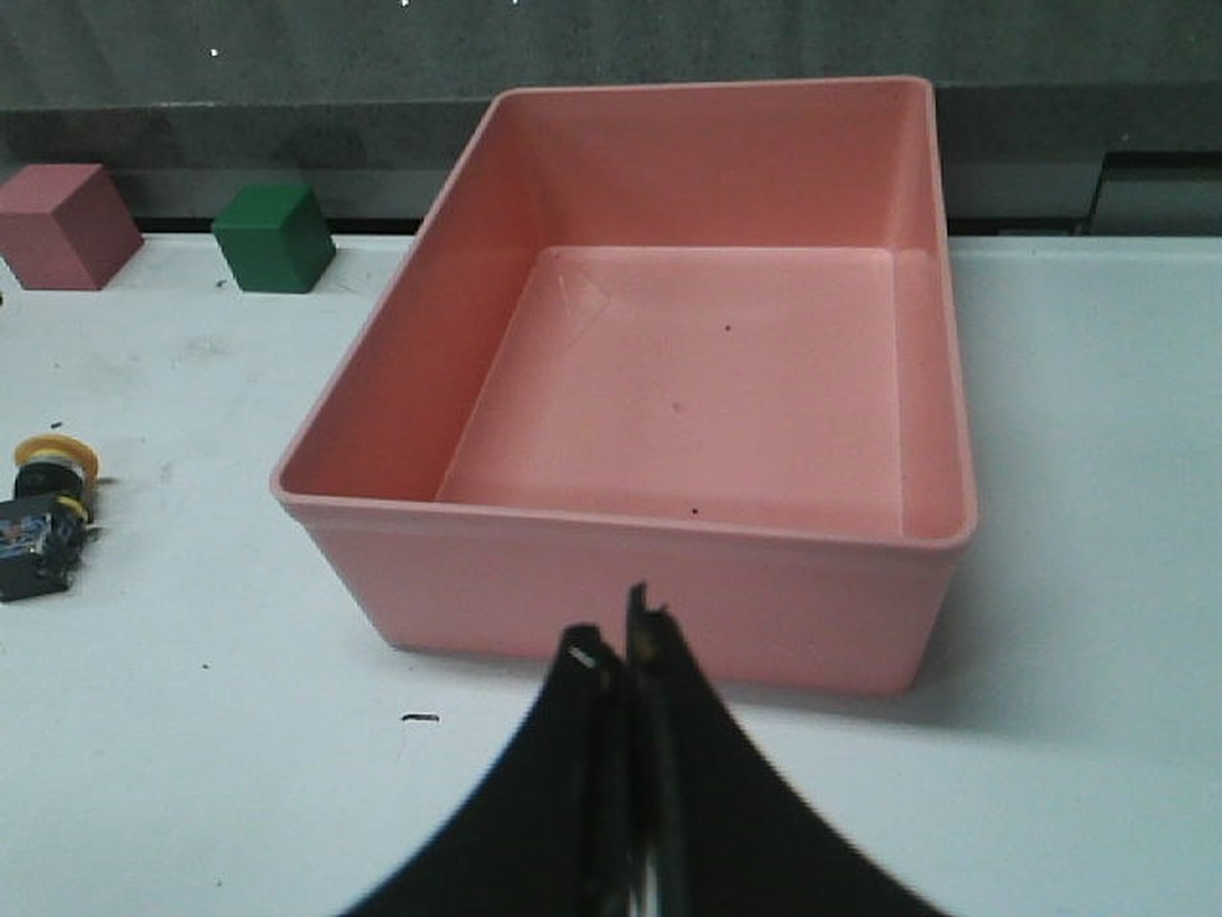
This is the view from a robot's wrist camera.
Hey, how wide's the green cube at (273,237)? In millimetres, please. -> Approximately 64 mm.
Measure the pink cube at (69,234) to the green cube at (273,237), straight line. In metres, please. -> Approximately 0.146 m.
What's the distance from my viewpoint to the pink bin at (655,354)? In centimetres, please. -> Approximately 51.9 cm.
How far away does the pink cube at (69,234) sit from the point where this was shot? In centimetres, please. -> Approximately 61.2 cm.
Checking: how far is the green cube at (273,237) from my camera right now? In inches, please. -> Approximately 22.8 in.
